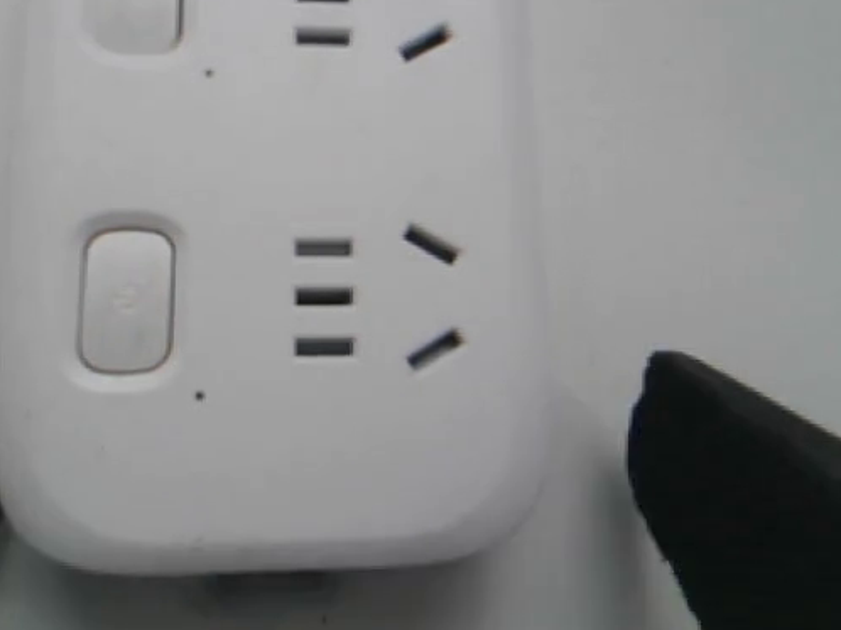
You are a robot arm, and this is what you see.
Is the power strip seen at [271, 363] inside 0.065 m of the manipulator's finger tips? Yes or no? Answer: Yes.
